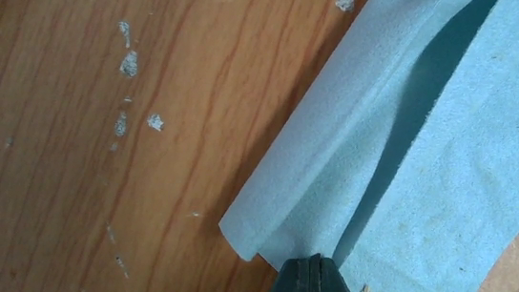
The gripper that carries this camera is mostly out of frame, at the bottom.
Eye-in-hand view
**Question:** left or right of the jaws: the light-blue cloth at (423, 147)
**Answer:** right

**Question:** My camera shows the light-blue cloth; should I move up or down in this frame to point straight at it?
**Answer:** up

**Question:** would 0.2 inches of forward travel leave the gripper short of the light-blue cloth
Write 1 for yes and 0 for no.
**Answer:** 1

